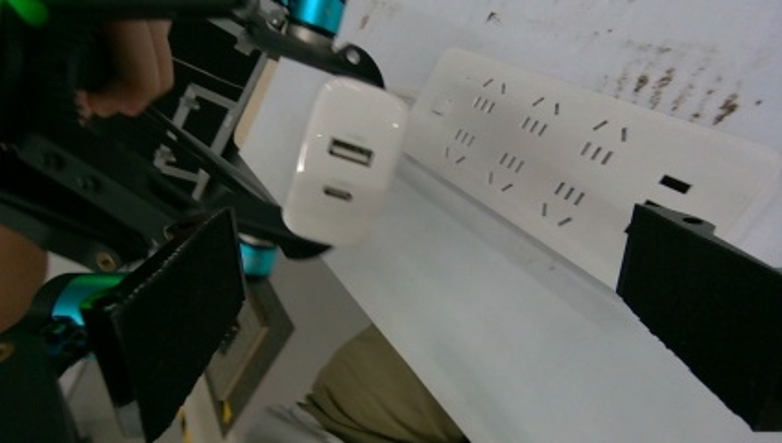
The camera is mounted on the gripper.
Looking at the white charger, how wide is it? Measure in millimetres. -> 25
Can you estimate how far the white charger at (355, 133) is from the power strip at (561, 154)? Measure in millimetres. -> 158
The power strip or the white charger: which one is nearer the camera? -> white charger
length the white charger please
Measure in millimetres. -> 46
